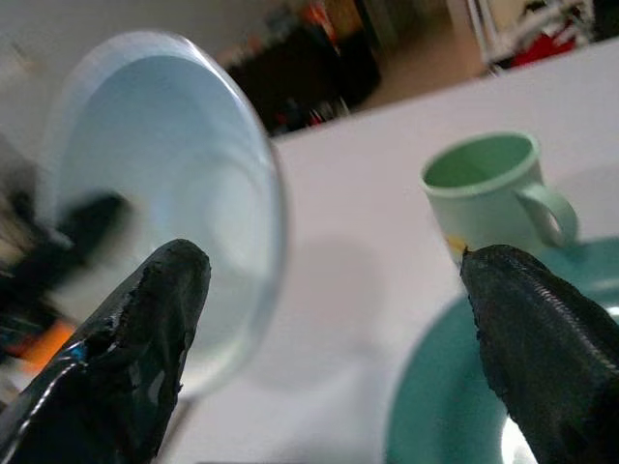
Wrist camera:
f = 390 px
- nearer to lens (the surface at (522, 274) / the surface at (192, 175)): surface at (522, 274)
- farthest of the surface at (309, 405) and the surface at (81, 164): surface at (309, 405)
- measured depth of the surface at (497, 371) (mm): 83
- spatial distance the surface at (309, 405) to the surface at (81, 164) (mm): 217
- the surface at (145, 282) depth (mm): 72
